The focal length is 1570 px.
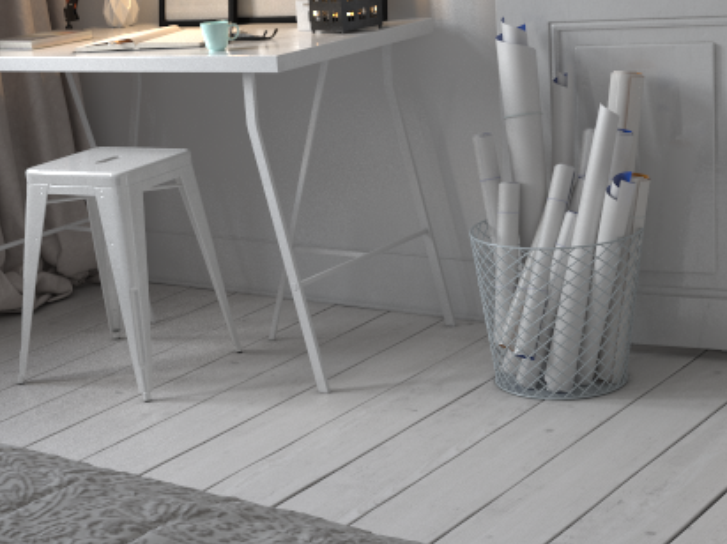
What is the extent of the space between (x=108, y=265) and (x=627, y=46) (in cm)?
142

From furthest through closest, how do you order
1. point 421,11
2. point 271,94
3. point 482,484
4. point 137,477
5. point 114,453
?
1. point 271,94
2. point 421,11
3. point 114,453
4. point 482,484
5. point 137,477

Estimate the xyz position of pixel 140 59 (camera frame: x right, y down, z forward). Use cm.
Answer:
(-52, -49, 361)

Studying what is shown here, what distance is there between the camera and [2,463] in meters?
1.59

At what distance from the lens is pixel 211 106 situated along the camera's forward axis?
4404mm

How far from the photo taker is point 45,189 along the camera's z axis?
12.0ft

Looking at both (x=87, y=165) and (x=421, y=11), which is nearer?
(x=87, y=165)

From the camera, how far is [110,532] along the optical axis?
1405mm

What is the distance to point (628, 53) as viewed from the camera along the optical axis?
3.56 meters

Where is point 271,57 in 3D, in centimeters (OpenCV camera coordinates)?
(-20, -46, 340)

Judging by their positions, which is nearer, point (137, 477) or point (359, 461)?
point (137, 477)

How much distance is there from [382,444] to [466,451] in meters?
0.18

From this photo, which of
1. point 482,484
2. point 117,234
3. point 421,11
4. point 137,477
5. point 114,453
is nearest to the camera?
point 137,477

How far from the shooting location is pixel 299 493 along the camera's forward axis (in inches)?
119

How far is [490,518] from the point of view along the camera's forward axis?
9.40ft

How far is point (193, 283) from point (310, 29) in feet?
3.46

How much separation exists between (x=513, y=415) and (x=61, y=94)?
1.85 metres

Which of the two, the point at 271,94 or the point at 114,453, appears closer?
the point at 114,453

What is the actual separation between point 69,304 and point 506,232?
4.98 ft

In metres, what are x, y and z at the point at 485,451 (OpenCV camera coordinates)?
(0.24, 0.36, 3.19)

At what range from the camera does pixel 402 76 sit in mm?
4034

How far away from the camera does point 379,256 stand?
4.21 meters

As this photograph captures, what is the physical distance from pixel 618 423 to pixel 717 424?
0.63 ft
